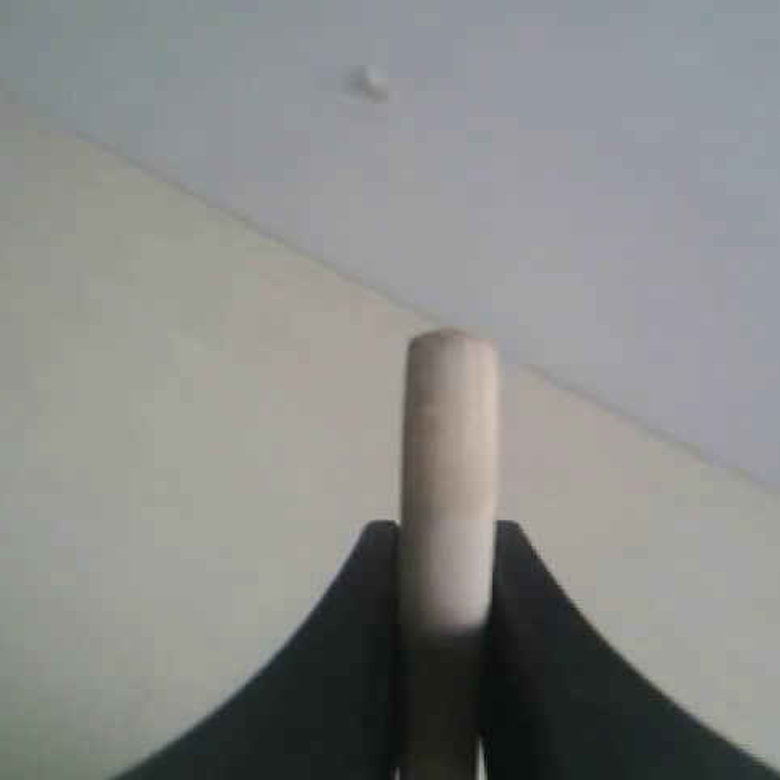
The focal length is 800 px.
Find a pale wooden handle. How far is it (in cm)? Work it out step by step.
Location: (449, 470)
Opposite edges: (400, 553), (493, 557)
Size in pixels = √((493 − 400)² + (557 − 553)²) = 93 px
Actual size ≈ 1.1 cm
Depth = focal length × actual size ÷ size in pixels = 800 × 1.1 ÷ 93 = 9.5 cm
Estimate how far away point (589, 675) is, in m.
0.078
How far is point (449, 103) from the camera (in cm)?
41.6
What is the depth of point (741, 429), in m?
0.457
